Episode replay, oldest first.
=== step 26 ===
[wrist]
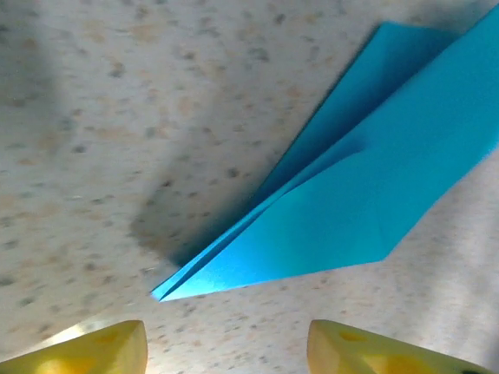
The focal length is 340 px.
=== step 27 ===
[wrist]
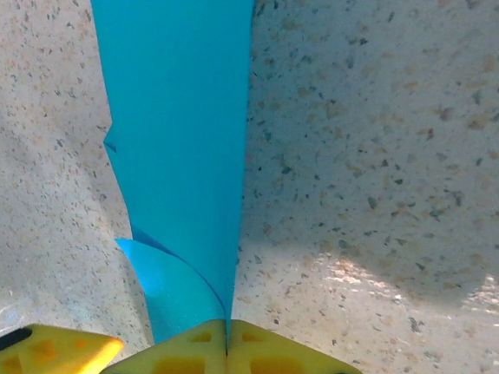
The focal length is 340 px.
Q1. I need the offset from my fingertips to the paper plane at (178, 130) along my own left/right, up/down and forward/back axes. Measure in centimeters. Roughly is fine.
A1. 2cm to the left, 4cm up, 5cm forward

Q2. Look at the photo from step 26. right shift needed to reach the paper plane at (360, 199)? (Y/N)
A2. Y

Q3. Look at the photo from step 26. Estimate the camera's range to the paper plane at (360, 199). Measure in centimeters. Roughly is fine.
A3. 14cm

